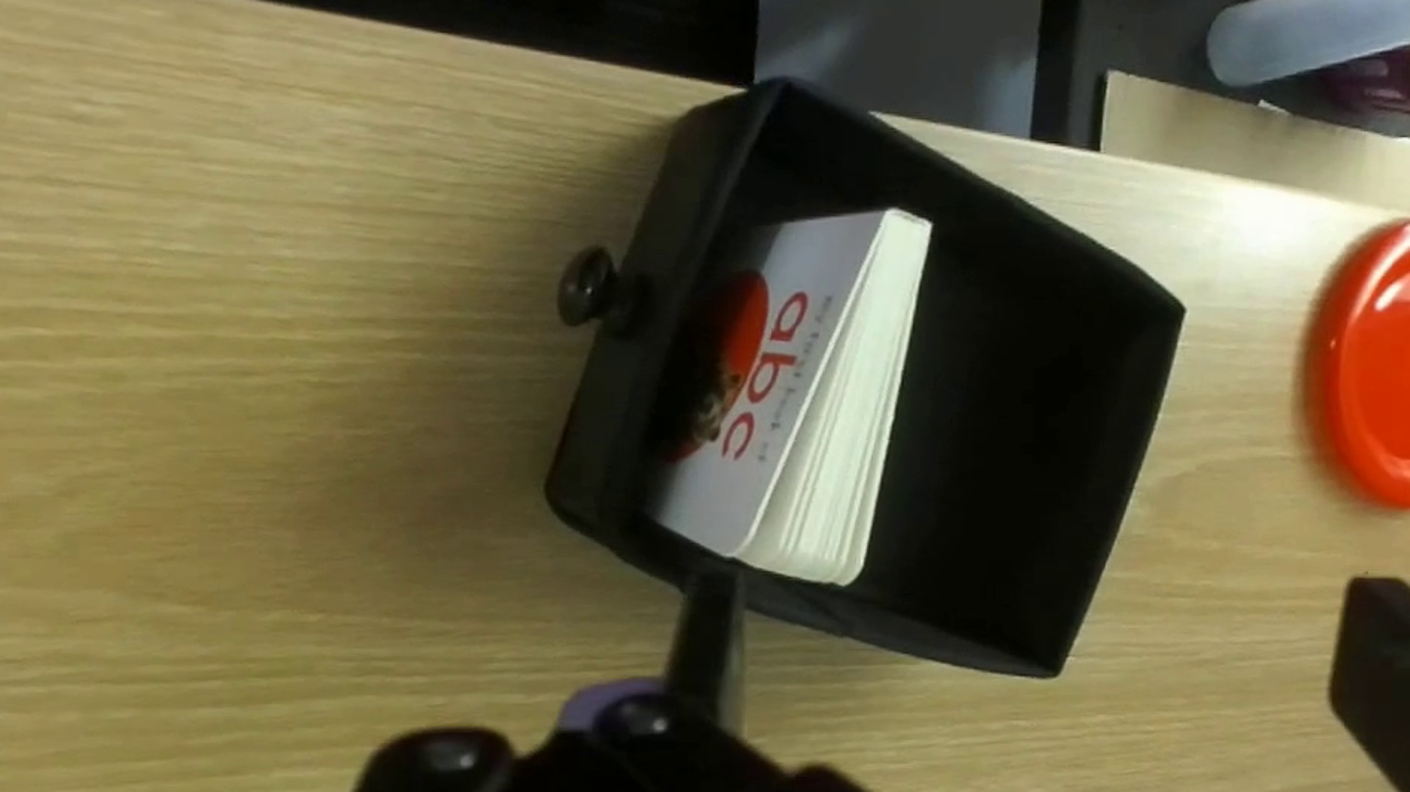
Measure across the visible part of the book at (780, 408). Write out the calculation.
True size ≈ 9.2 cm
Edges: (750, 564), (818, 218)
Apparent size = sqrt((818 - 750)^2 + (564 - 218)^2) = 353 px
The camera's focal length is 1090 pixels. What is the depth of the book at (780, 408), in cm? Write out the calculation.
Depth = focal length * true size / apparent size = 1090 * 9.2 / 353 = 28.4 cm
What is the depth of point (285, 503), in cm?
30.8
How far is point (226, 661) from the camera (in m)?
0.31
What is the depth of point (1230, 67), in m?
0.66
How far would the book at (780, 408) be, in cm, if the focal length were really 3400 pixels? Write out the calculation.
Depth = focal length * true size / apparent size = 3400 * 9.2 / 353 = 88.6 cm
